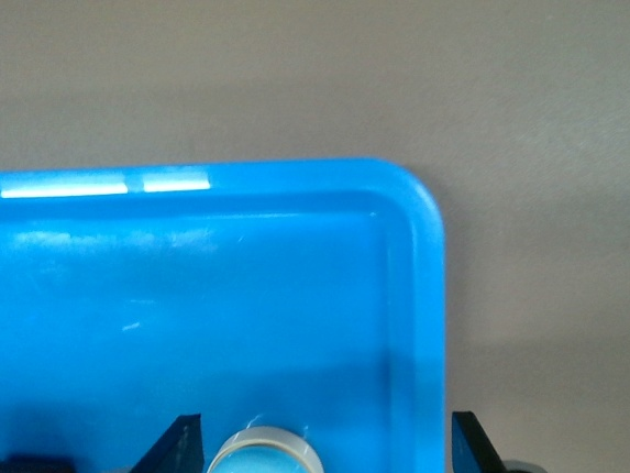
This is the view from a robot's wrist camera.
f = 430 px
[INFO] the tray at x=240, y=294 axial distance ahead of gripper: 6.9 cm.
[INFO] the tray sideways correction: Left by 4.9 cm.
[INFO] Image vertical correction to aim the fingers at the tray: Up.
